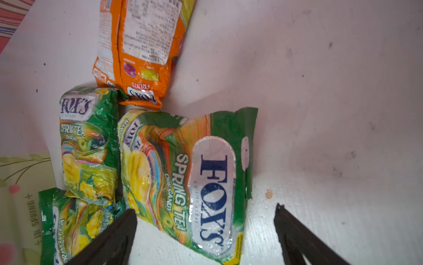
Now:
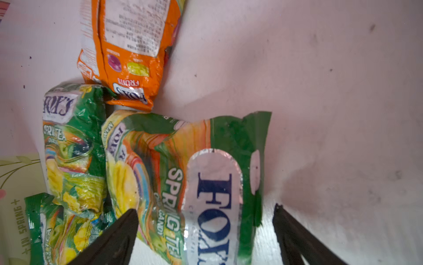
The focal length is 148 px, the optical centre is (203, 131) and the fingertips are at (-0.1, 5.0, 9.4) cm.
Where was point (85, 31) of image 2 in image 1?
[103, 42]
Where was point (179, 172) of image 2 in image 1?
[185, 156]
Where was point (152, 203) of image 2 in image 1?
[162, 184]
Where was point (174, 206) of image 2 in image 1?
[182, 183]
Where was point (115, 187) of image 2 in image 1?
[129, 174]
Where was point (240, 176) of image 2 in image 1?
[234, 157]
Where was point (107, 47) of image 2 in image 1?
[124, 57]
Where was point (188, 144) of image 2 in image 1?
[193, 133]
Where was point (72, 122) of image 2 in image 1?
[91, 119]
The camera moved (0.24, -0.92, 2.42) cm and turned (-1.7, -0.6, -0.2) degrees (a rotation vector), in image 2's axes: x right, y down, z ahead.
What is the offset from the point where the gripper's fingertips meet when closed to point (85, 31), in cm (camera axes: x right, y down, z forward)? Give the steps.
In image 1: (103, 42)
Lens distortion: small
Without the rotation = (103, 42) rotated by (1.7, 0.6, 0.2) degrees = (104, 36)
Parallax in x = 104 − 85 = 19 px
Pixels from centre = 104 − 203 = -99 px
Depth = (focal length × move right − pixels from centre × move ahead) ÷ parallax = (148 × 0.24 − (-99) × 2.42) ÷ 19 = (35.52 − (-239.58)) ÷ 19 = 275.1 ÷ 19 = 14.5 cm
Right of the camera ≈ -11.5 cm
Down from the camera ≈ -9.3 cm
Offset = (right, down, depth) − fingertips = (-11.5, -9.3, 14.5) − (-0.1, 5.0, 9.4) = (-11.4, -14.3, 5.1) cm
Between the fingers? no
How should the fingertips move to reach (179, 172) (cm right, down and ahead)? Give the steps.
In image 1: (185, 156)
Lens distortion: small, but non-square pixels can throw off triangulation
Depth by eye ≈ 9.0 cm
Right of the camera ≈ -1.5 cm
Down from the camera ≈ 2.3 cm
Offset = (right, down, depth) − fingertips = (-1.5, 2.3, 9.0) − (-0.1, 5.0, 9.4) = (-1.4, -2.7, -0.4) cm
Between the fingers? no
